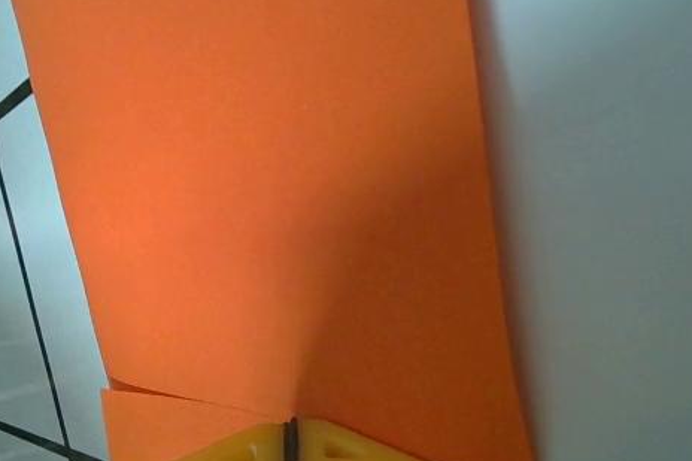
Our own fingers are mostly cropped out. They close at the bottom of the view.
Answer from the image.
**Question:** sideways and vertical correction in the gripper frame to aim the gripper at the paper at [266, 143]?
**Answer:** Left by 0.4 cm and up by 4.6 cm.

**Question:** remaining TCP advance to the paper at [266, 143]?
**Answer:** 1.5 cm.

